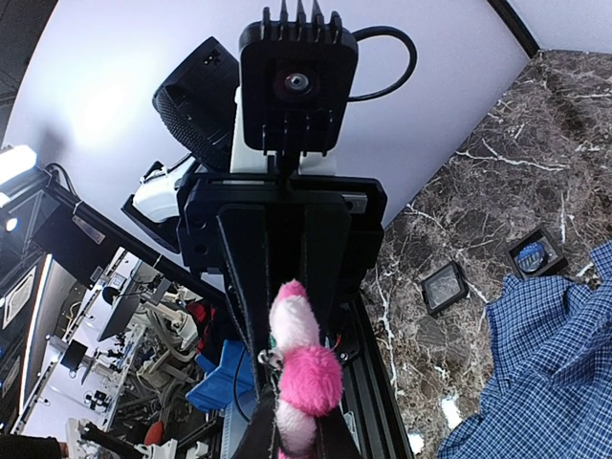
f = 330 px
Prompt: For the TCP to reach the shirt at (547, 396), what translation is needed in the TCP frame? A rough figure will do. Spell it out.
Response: Right by twenty-two centimetres, down by thirteen centimetres, forward by six centimetres

